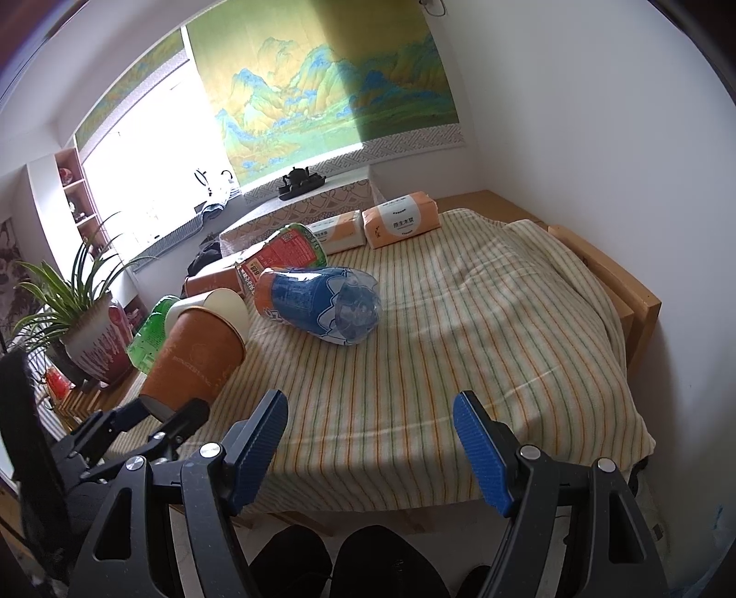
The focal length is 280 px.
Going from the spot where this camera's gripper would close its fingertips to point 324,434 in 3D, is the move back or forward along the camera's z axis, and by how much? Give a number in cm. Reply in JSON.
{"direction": "forward", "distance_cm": 5.4}

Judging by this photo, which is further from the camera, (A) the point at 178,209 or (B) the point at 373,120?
(A) the point at 178,209

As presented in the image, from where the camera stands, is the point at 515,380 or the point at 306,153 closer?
the point at 515,380

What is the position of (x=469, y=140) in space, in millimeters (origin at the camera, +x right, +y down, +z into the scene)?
(629, -1122, 1441)

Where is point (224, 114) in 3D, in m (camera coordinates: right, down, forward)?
(-0.945, -1.333, 1.304)

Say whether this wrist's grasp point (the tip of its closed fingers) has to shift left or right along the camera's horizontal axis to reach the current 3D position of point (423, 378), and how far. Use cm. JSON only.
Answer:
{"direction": "right", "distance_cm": 3.8}

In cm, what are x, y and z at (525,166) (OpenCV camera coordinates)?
(71.4, -70.2, 102.1)

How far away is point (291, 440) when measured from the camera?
7.27 inches

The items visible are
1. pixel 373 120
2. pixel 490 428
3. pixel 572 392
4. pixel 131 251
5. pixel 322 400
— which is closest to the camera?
pixel 490 428

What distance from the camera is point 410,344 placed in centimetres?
23.2

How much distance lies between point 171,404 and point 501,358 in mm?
230

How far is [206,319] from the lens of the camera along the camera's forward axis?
194mm

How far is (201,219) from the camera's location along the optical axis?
1687mm

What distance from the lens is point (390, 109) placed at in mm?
1356

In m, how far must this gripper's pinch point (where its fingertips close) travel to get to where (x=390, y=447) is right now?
0.055

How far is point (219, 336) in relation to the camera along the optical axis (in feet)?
0.639

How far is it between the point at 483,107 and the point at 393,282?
1497 millimetres

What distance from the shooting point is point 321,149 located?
1507 millimetres

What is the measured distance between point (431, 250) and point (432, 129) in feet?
5.027

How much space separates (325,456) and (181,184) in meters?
2.818

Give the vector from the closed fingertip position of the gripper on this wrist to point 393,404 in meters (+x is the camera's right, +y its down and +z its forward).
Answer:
(0.015, 0.022, 0.061)

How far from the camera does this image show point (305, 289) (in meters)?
0.233

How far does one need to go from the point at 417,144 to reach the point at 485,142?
0.418m

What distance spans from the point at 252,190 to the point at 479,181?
1491mm

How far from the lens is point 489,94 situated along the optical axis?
3.290 feet

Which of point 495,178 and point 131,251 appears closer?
point 495,178

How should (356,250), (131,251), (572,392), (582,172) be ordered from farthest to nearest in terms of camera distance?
(131,251) > (582,172) > (356,250) > (572,392)
